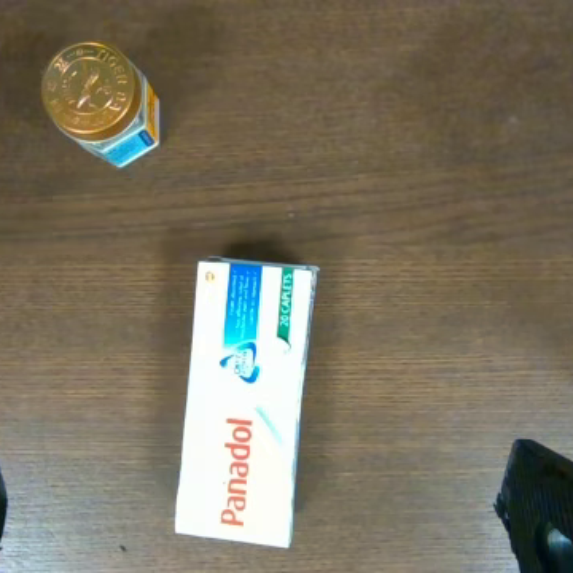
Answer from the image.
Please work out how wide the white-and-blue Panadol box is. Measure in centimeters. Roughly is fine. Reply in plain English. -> 5cm, roughly.
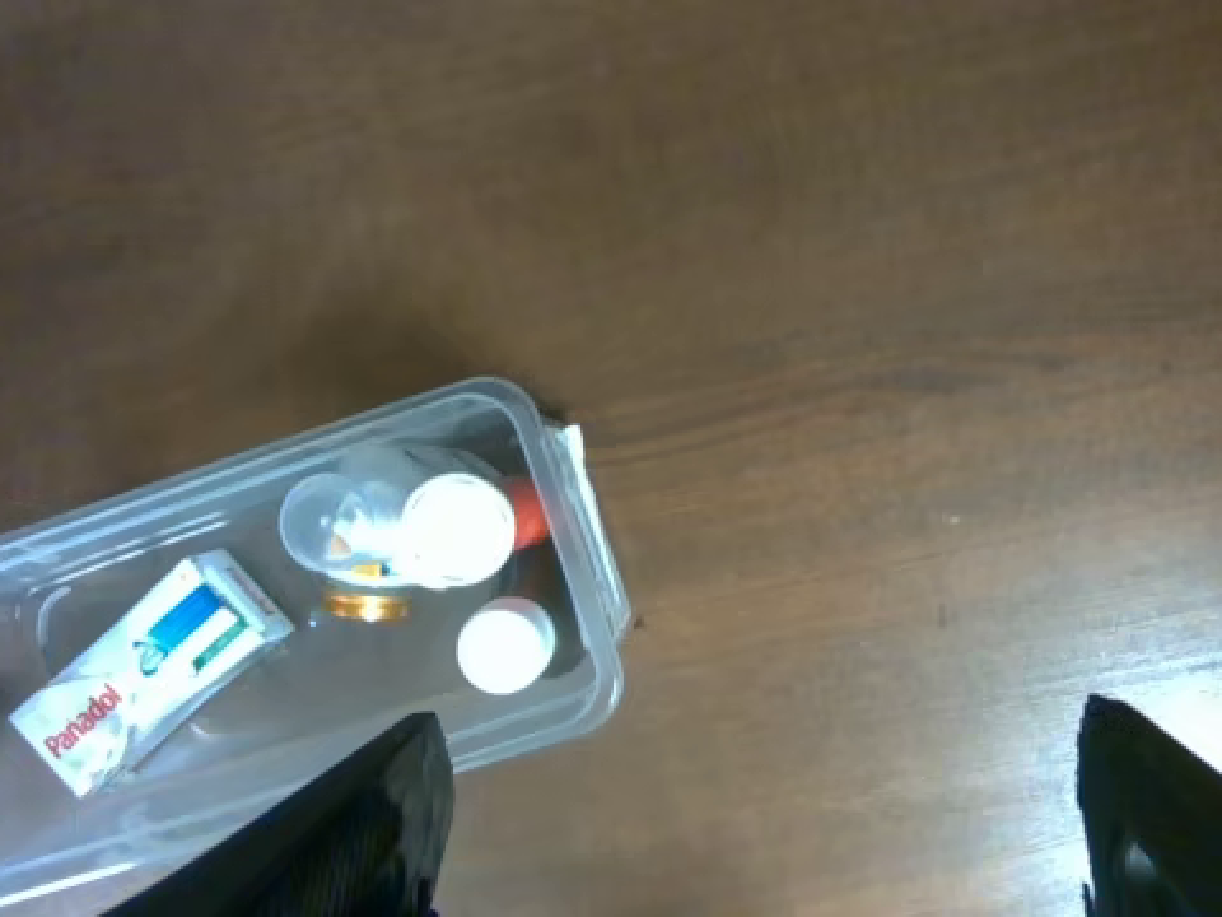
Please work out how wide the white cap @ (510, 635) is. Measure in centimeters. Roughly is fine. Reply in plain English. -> 3cm, roughly.
